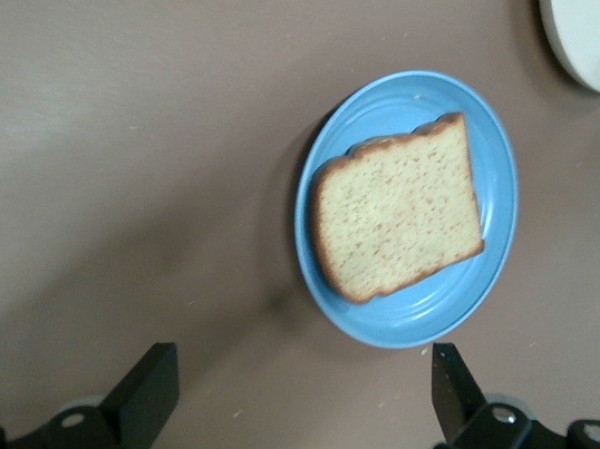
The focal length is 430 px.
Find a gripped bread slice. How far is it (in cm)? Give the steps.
Location: (393, 203)
Edge pixels: (374, 138), (421, 280)
Size in the image = sqrt((421 - 374)^2 + (280 - 138)^2) = 150 px
Actual size: about 11.2 cm
Distance = focal length * actual size / size in the image = 430 * 11.2 / 150 = 32.1 cm
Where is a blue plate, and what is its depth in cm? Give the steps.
Location: (403, 100)
Edge pixels: (405, 71), (405, 347)
Size in the image = 347 - 71 = 276 px
Actual size: about 19.8 cm
Distance = focal length * actual size / size in the image = 430 * 19.8 / 276 = 30.8 cm
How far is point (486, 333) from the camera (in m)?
0.39
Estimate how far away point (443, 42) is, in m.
0.34
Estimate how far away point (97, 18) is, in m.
0.23
